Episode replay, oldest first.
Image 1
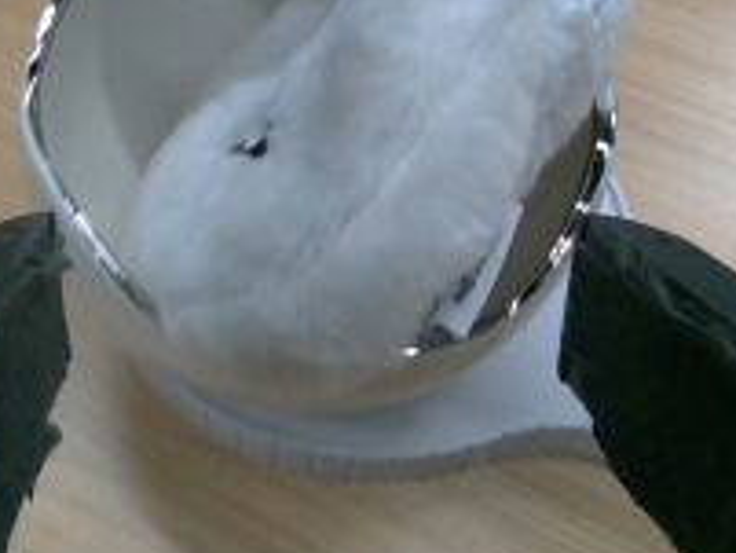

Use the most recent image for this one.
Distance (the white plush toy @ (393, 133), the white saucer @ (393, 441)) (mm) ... 113
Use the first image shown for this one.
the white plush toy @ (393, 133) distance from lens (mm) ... 119
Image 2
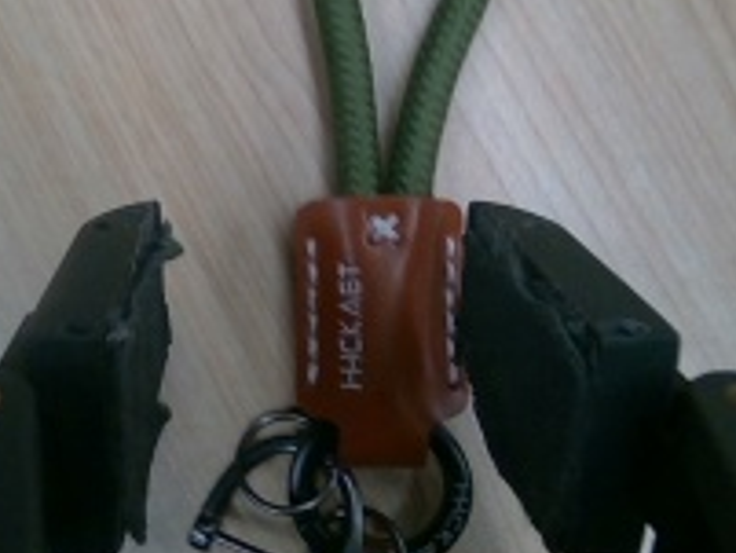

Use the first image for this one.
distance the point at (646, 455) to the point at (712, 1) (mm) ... 322
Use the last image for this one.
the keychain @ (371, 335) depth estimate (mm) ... 121
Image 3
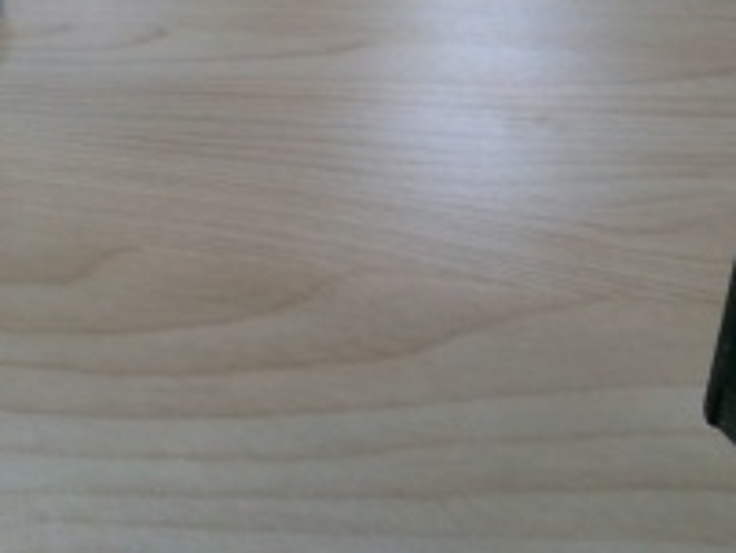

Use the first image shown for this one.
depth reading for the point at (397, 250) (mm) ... 118
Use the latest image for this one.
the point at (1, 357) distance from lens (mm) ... 163
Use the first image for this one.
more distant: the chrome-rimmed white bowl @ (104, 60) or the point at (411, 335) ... chrome-rimmed white bowl @ (104, 60)
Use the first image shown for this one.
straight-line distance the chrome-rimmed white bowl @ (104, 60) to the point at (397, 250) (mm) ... 131
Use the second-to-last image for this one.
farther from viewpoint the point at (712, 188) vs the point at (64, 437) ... point at (712, 188)
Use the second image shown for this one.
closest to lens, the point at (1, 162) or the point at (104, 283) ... point at (104, 283)
